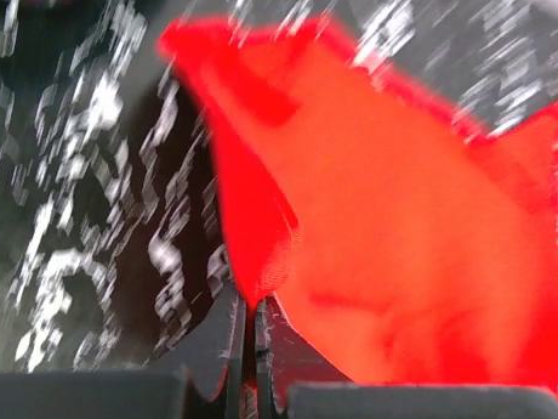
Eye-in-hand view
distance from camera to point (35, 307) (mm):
348
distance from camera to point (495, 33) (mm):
676
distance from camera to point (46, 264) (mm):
358
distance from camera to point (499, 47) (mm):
673
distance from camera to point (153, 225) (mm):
403
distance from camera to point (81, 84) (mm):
403
